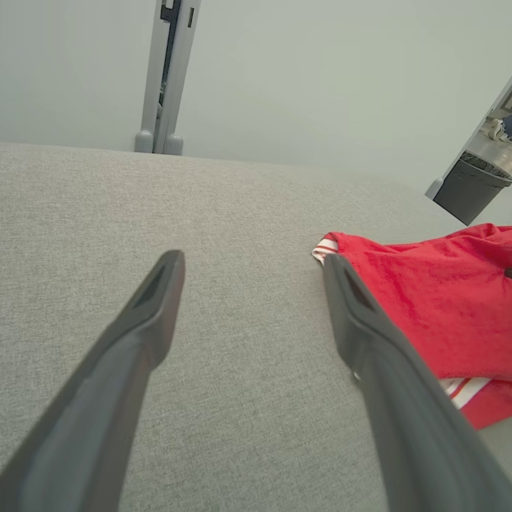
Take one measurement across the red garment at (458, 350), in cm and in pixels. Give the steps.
True size ≈ 17.0 cm
Edges: (427, 241), (481, 427)
Size in pixels = √((481 - 427)² + (427 - 241)²) = 194 px
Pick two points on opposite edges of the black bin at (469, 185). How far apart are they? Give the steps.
True size ≈ 18.8 cm
Edges: (450, 171), (490, 201)
Size in pixels = √((490 - 450)² + (201 - 171)²) = 50 px
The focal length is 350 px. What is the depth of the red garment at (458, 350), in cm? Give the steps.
Distance from the camera = focal length · true size / size in pixels = 350 · 17.0 / 194 = 30.7 cm
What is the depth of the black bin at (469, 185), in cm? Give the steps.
Distance from the camera = focal length · true size / size in pixels = 350 · 18.8 / 50 = 131.6 cm
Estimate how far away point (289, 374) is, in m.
0.250
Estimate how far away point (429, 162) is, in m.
1.196
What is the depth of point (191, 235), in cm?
33.0
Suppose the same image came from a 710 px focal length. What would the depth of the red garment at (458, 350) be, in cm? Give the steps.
Distance from the camera = focal length · true size / size in pixels = 710 · 17.0 / 194 = 62.2 cm
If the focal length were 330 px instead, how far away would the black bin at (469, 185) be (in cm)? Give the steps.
Distance from the camera = focal length · true size / size in pixels = 330 · 18.8 / 50 = 124.1 cm
